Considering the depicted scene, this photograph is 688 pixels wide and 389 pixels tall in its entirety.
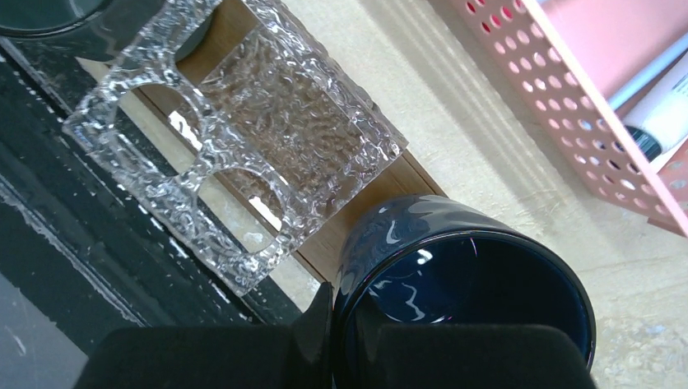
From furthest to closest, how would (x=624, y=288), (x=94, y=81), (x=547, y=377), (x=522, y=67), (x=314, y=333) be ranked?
1. (x=624, y=288)
2. (x=94, y=81)
3. (x=522, y=67)
4. (x=314, y=333)
5. (x=547, y=377)

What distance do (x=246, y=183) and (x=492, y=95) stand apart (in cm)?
18.2

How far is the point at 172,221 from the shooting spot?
0.151 m

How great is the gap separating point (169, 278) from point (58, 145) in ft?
0.387

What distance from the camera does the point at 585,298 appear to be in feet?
0.368

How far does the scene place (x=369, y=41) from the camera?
236 mm

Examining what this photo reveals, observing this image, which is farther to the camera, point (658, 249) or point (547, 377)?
point (658, 249)

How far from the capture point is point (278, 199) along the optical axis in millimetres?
146

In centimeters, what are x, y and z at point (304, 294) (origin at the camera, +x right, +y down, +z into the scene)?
(-3.0, 7.6, 26.9)

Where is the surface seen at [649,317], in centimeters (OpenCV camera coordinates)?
(24.0, 9.7, 27.1)

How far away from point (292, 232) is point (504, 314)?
9.9 cm

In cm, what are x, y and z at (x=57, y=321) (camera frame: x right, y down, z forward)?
(-21.2, 9.4, 26.4)

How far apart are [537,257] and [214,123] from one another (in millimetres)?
130

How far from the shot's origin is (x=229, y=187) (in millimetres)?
146

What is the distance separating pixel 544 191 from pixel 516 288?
0.441 feet

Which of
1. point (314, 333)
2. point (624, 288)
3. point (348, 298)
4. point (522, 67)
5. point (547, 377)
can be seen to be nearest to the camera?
point (547, 377)

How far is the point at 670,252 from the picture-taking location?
0.262 metres

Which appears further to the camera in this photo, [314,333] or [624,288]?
[624,288]

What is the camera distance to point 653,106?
210 mm

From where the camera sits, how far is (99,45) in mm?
146

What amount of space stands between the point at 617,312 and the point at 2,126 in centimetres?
46.5

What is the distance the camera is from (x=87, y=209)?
25.3cm

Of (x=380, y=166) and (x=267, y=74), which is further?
(x=267, y=74)
